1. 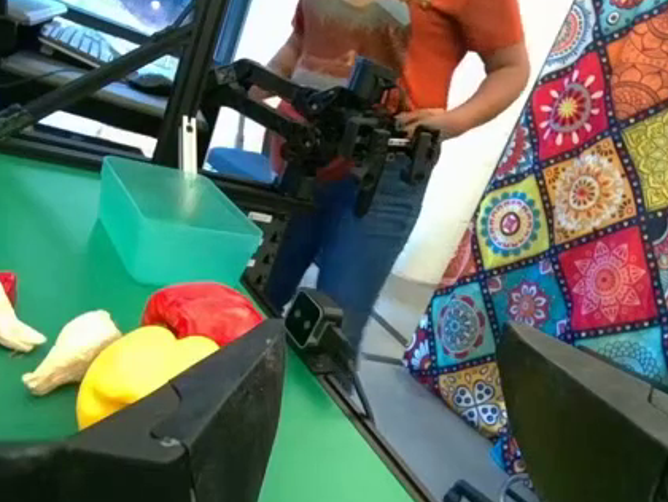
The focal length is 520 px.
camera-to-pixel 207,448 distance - 6.4 cm
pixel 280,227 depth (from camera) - 94.4 cm
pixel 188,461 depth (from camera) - 5.9 cm
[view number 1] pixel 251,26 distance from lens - 341.7 cm
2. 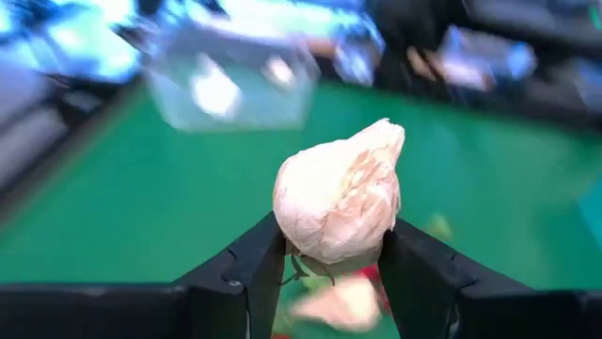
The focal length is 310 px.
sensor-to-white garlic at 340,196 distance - 8.6 cm
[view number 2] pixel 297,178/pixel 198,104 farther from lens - pixel 198,104
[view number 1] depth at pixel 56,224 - 54.0 cm
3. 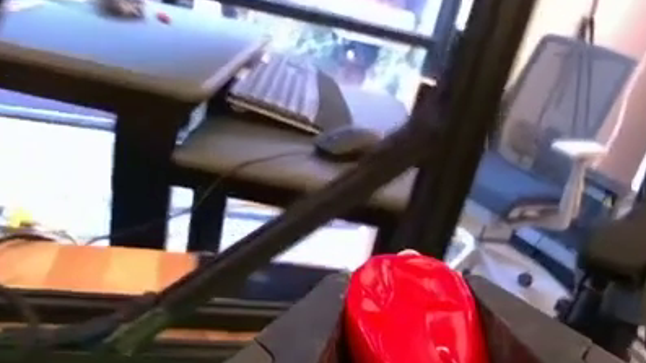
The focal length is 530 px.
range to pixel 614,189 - 206.5 cm
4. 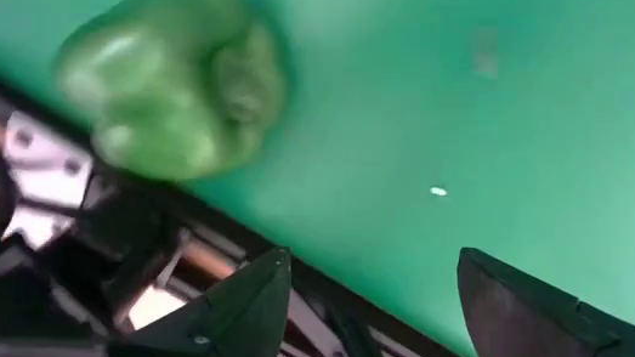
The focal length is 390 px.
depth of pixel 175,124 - 16.3 cm
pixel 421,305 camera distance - 25.6 cm
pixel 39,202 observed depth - 23.5 cm
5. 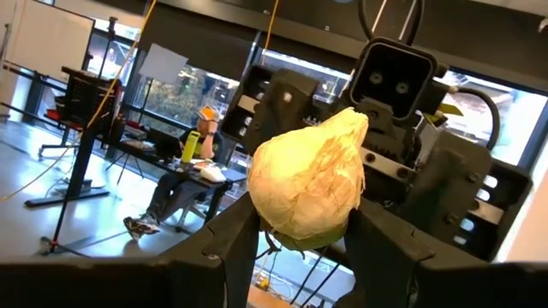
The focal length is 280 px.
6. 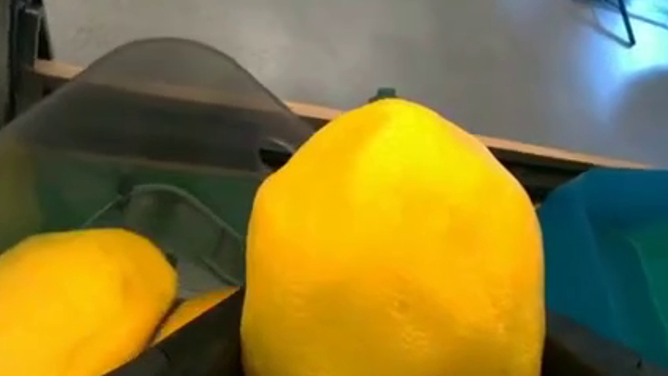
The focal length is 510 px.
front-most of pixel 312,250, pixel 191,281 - pixel 312,250
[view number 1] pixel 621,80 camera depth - 161.7 cm
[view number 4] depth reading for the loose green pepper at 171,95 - 15.8 cm
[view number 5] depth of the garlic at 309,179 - 8.5 cm
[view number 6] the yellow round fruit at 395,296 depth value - 7.1 cm
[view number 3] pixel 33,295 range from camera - 42.9 cm
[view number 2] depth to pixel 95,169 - 34.2 cm
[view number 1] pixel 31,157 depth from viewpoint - 68.4 cm
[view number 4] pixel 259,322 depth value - 8.2 cm
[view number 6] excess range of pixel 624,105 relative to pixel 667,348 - 151.5 cm
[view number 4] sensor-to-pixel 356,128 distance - 21.0 cm
